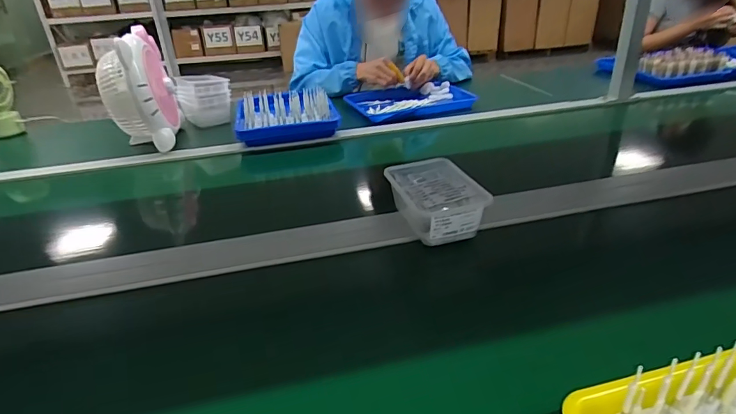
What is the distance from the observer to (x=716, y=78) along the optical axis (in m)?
1.479

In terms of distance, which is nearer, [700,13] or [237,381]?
[237,381]

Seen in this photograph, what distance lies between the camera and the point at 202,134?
127.6 centimetres

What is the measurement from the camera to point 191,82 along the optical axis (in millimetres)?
1214

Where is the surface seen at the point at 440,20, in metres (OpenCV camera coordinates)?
(0.258, -0.665, 1.583)

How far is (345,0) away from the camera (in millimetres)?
1461

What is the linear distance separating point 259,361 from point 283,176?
21.36 inches

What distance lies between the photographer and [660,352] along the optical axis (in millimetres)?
1152

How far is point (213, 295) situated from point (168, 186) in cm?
43.4

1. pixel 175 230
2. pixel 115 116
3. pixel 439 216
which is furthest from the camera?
pixel 175 230

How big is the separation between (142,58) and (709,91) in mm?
1626

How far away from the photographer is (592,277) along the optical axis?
4.444 ft

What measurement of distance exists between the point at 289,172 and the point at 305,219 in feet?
0.447

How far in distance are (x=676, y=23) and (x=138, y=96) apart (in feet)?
7.486

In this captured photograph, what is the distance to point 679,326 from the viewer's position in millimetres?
1093

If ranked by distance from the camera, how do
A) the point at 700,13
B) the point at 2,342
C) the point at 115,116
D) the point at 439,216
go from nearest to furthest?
the point at 439,216 < the point at 115,116 < the point at 2,342 < the point at 700,13

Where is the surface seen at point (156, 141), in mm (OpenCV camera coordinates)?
(-487, -151, 1023)

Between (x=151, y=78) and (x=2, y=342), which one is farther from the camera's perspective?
(x=2, y=342)

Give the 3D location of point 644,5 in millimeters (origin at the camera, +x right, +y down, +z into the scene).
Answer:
(716, -522, 1152)

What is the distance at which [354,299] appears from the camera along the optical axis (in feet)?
2.408

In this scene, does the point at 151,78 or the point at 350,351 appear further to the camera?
the point at 151,78

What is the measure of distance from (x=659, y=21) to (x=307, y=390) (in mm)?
2334

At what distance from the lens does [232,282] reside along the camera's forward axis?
0.735m
